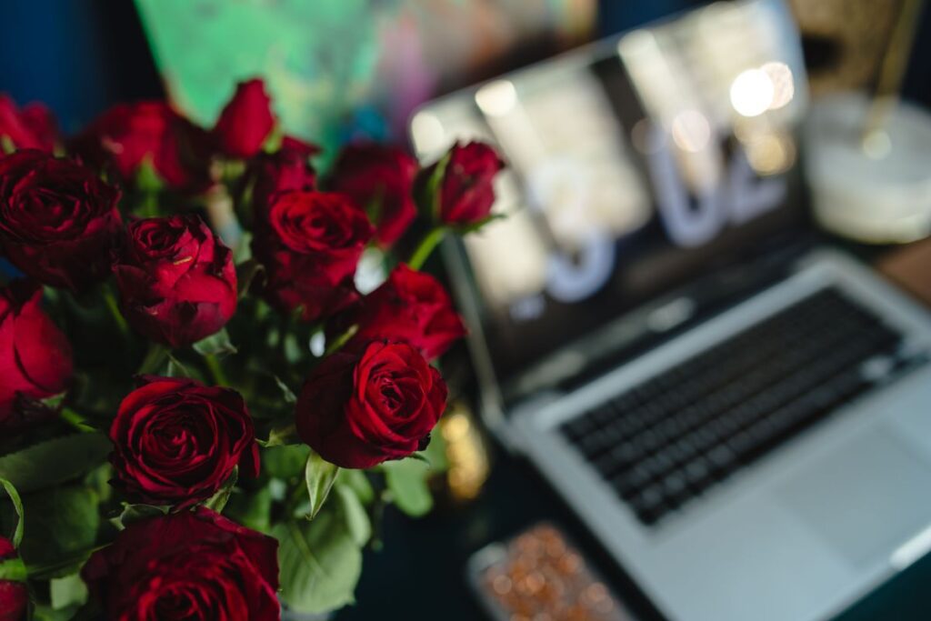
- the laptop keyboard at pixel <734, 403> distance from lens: 77.4 centimeters
